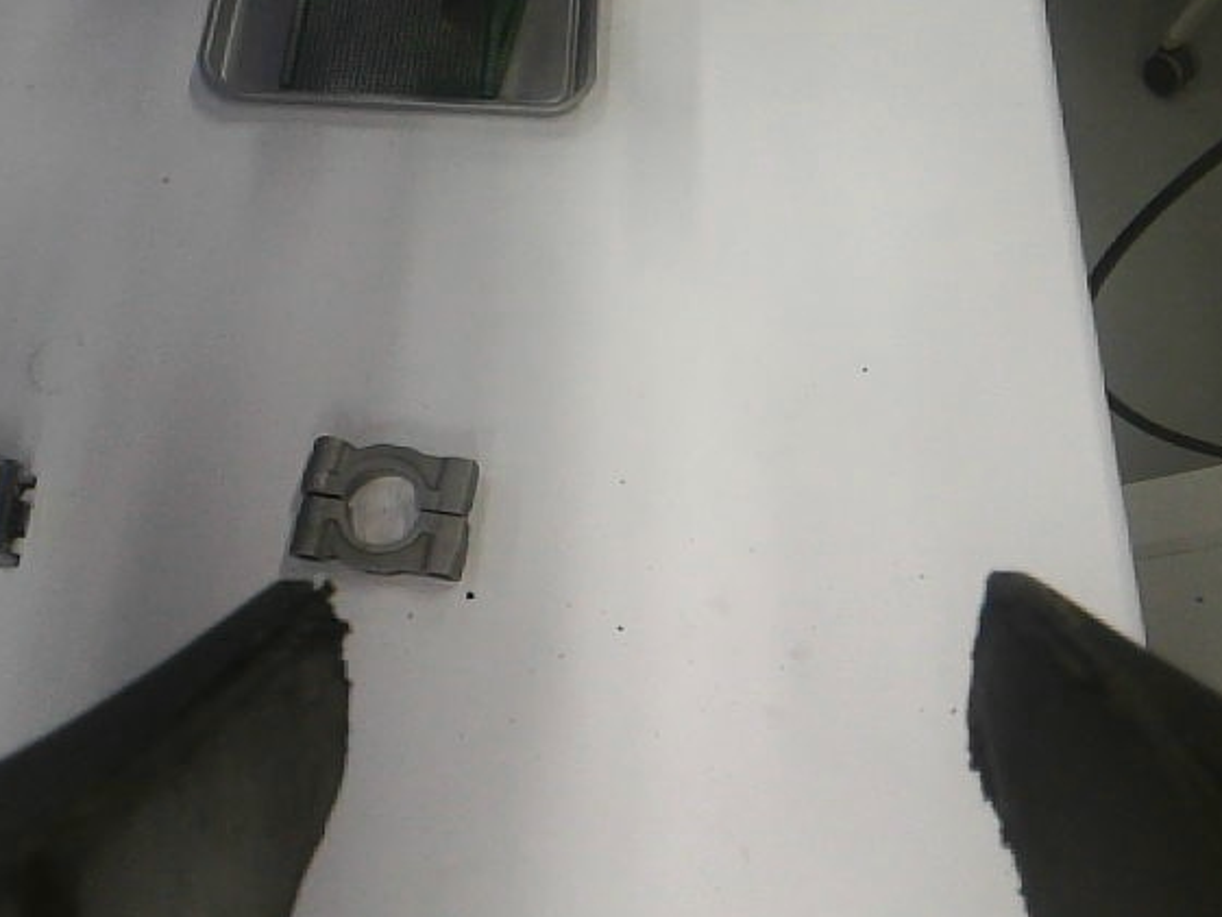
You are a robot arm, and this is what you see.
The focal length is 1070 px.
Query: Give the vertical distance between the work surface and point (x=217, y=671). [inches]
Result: 9.6 inches
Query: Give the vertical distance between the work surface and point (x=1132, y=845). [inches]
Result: 9.8 inches
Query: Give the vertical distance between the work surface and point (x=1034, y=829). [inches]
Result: 9.1 inches
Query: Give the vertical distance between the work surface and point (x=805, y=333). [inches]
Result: 0.0 inches
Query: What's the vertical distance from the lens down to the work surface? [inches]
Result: 13.2 inches
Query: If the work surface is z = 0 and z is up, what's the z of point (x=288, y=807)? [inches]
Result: 9.2 inches
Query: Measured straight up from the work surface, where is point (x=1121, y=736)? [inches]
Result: 9.8 inches
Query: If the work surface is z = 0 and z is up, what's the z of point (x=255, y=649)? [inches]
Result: 9.5 inches
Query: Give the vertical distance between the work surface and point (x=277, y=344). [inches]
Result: 0.0 inches
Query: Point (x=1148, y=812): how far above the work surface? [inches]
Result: 9.9 inches
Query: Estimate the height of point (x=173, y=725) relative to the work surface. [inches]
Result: 9.9 inches
